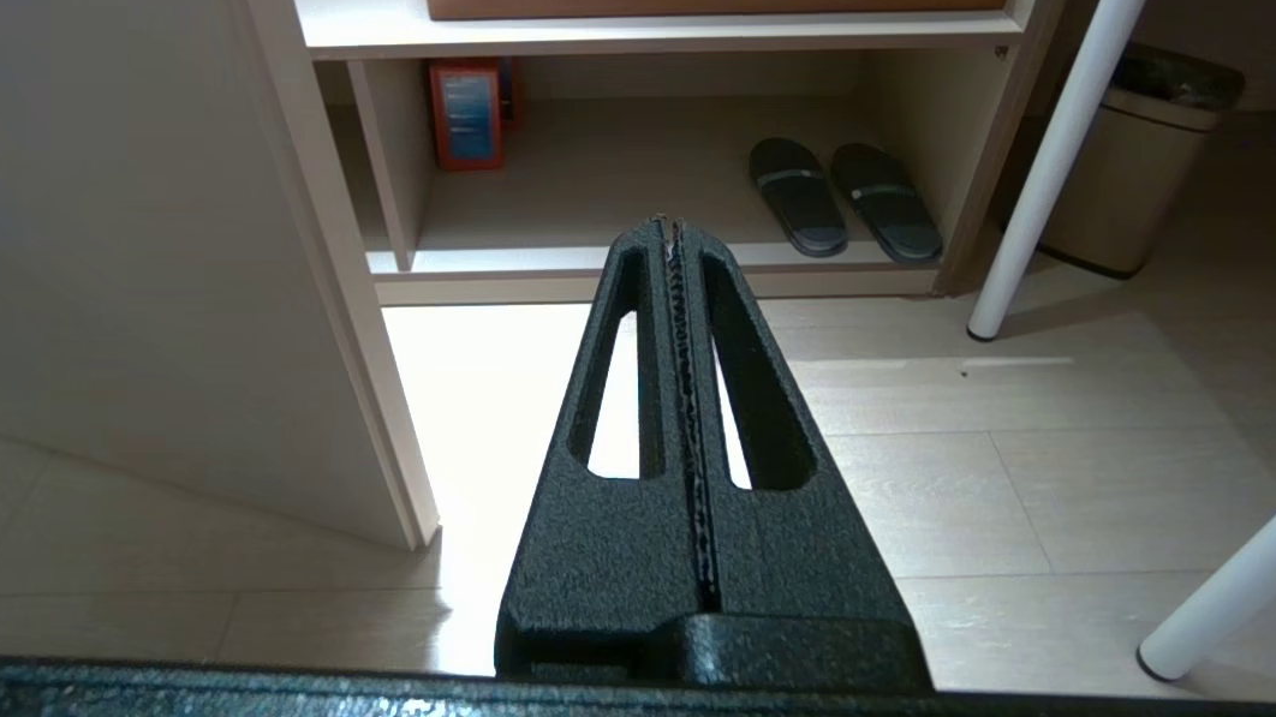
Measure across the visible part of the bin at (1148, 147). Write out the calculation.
Real span ≈ 31.3 cm
Edges: (1094, 270), (1189, 57)
Apparent span = √((1189 − 1094)² + (270 − 57)²) = 233 px
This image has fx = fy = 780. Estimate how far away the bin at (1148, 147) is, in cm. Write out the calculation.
Depth = focal length × real span / apparent span = 780 × 31.3 / 233 = 104.8 cm
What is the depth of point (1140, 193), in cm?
106.6
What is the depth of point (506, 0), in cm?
91.2
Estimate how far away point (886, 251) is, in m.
1.123
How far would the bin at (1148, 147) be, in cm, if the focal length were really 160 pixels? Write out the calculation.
Depth = focal length × real span / apparent span = 160 × 31.3 / 233 = 21.5 cm
